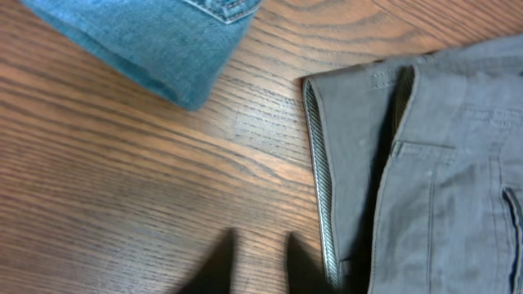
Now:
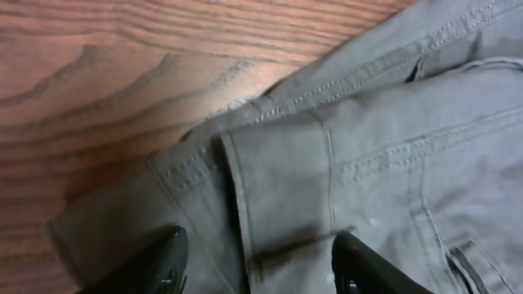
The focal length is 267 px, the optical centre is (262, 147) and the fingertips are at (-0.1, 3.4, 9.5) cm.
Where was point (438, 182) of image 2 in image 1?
[512, 148]
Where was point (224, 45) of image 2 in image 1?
[412, 17]
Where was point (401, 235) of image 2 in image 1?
[480, 167]
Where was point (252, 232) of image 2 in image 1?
[406, 124]
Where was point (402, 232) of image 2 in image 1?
[481, 166]
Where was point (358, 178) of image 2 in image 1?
[471, 119]
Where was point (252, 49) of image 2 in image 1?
[426, 25]
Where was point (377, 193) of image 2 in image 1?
[476, 135]
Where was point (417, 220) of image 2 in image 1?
[491, 163]
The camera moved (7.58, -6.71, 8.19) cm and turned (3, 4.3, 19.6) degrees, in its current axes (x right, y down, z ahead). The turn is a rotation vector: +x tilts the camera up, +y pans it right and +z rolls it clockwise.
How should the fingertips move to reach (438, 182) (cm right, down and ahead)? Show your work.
Match in image 1: (512, 148)
Lens distortion: small
With the camera's turn undone = (512, 148) rotated by (-3, -4.3, -19.6) degrees = (465, 86)
Shift in y = 86 - 182 = -96 px
Pixels from centre = 86 - 147 = -61 px
Depth = (focal length × move down - pixels from centre × move ahead) / shift = (267 × (-6.71) - (-61) × 8.19) / (-96) = (-1791.57 - (-499.59)) / (-96) = -1291.98 / (-96) = 13.5 cm
Right of the camera ≈ 9.1 cm
Down from the camera ≈ 1.8 cm
From the fingertips = (right, down, depth) - fingertips = (9.1, 1.8, 13.5) - (-0.1, 3.4, 9.5) = (9.2, -1.6, 4.0) cm
Between the fingers? no
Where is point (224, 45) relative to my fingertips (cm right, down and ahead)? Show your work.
Match in image 1: (412, 17)
Lens distortion: small
With the camera's turn undone = (412, 17) rotated by (-3, -4.3, -19.6) degrees = (337, 1)
Shift in x = 337 - 224 = 113 px
Pixels from centre = 337 - 262 = 75 px
Depth = (focal length × move right - pixels from centre × move ahead) / shift = (267 × 7.58 - 75 × 8.19) / 113 = (2023.86 - 614.25) / 113 = 1409.61 / 113 = 12.5 cm
Right of the camera = (x - centre x) × depth / focal length = (224 - 262) × 12.5 / 267 = -1.8 cm
Down from the camera = (y - centre y) × depth / focal length = (45 - 147) × 12.5 / 267 = -4.8 cm
From the fingertips = (right, down, depth) - fingertips = (-1.8, -4.8, 12.5) - (-0.1, 3.4, 9.5) = (-1.7, -8.2, 3.0) cm
Between the fingers? no
